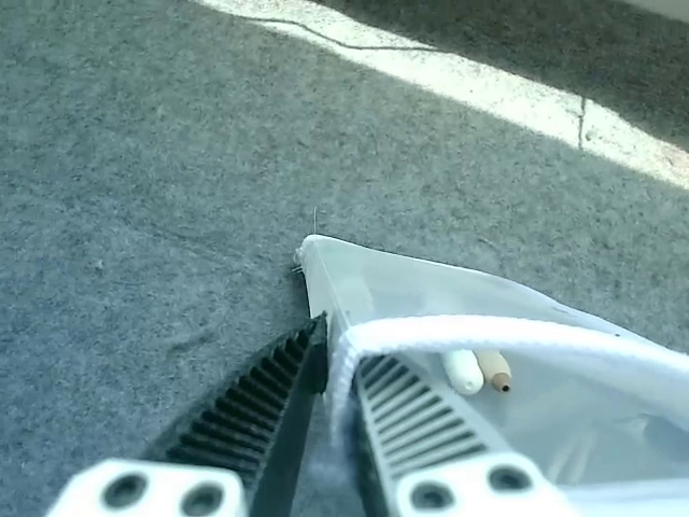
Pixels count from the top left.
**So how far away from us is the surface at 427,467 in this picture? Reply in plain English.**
In this image, the depth of the surface at 427,467 is roughly 82 mm.

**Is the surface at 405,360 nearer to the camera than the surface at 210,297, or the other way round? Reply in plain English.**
Measured from the camera, the closer of the surface at 210,297 and the surface at 405,360 is the surface at 405,360.

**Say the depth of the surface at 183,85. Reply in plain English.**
Relative to the camera, the surface at 183,85 sits at a depth of 345 mm.

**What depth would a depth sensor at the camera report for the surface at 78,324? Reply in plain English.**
The surface at 78,324 lies at roughly 295 mm from the camera.

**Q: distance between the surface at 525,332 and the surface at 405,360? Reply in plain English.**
The actual distance between the surface at 525,332 and the surface at 405,360 is close to 27 mm.

